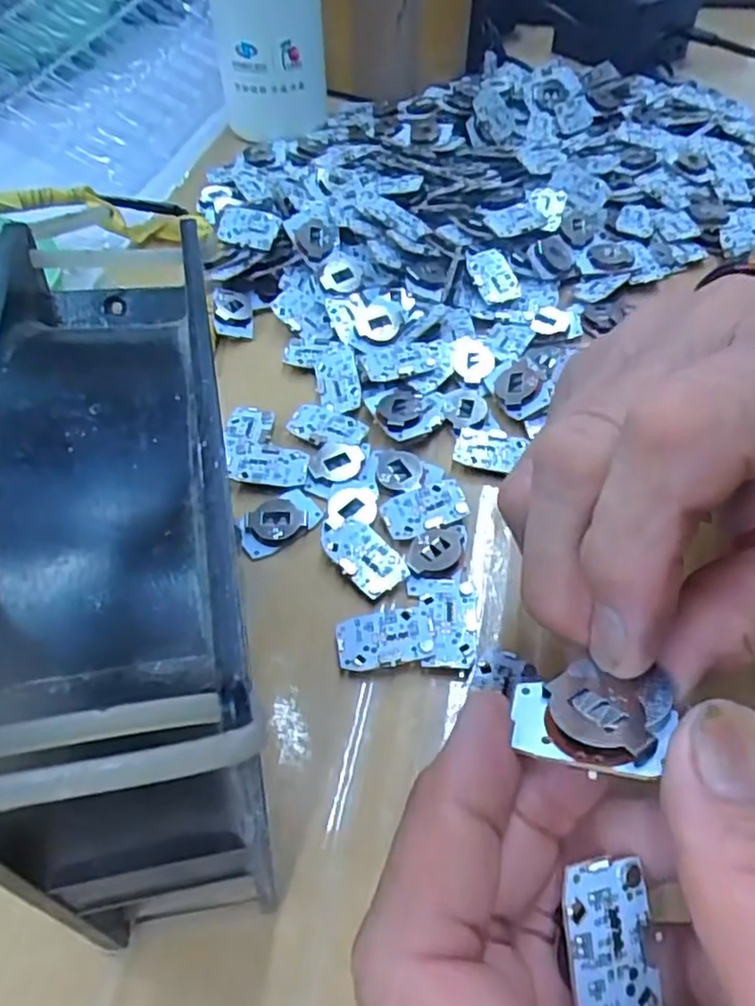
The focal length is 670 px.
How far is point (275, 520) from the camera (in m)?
0.235
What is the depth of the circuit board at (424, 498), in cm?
24.4
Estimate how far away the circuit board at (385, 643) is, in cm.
20.6
